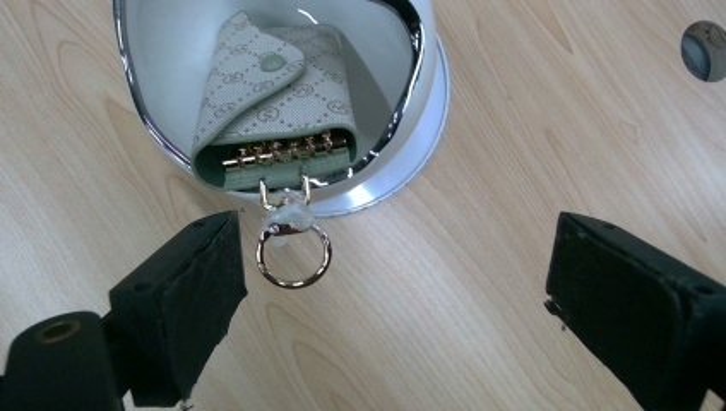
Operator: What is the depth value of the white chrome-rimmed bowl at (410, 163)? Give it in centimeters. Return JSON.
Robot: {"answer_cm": 23.1}
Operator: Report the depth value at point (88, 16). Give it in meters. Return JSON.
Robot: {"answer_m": 0.219}
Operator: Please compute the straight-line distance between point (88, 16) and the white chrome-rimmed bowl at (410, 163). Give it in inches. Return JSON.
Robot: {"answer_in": 8.3}
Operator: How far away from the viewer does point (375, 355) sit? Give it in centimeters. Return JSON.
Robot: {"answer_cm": 23.3}
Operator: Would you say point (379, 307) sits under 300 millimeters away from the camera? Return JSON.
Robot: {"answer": true}
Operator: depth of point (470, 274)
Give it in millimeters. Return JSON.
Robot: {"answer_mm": 246}
